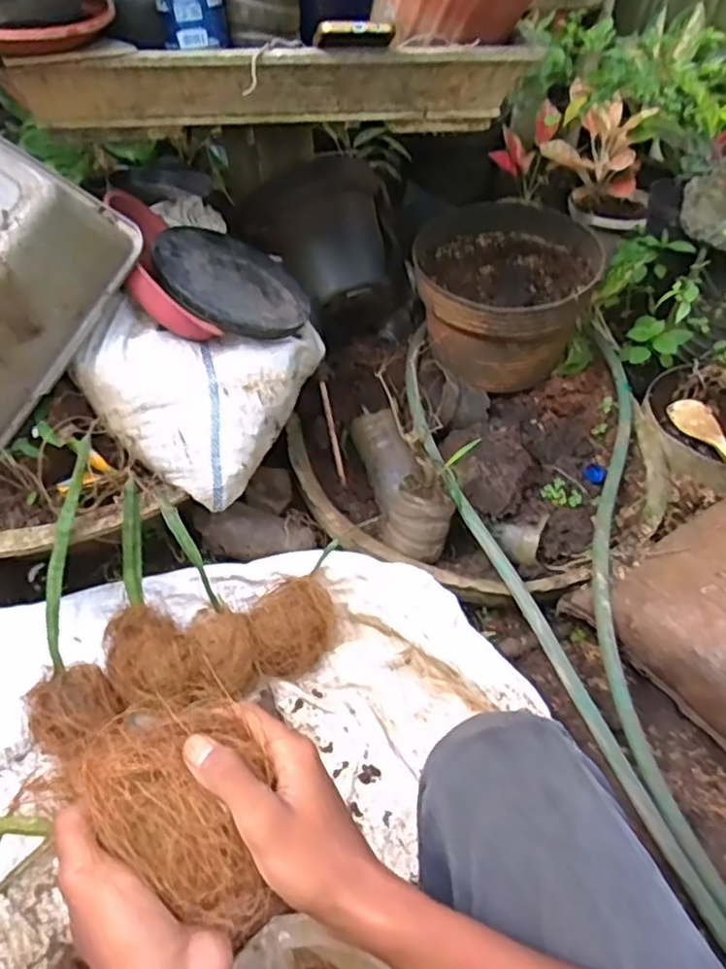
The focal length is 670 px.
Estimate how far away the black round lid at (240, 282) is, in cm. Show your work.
Endpoints: (152, 247), (306, 324)
Real span: about 21.8 cm
Span in the image = sqrt((306 - 152)^2 + (324 - 247)^2) = 172 px
Depth = focal length * real span / span in the image = 670 * 21.8 / 172 = 84.9 cm
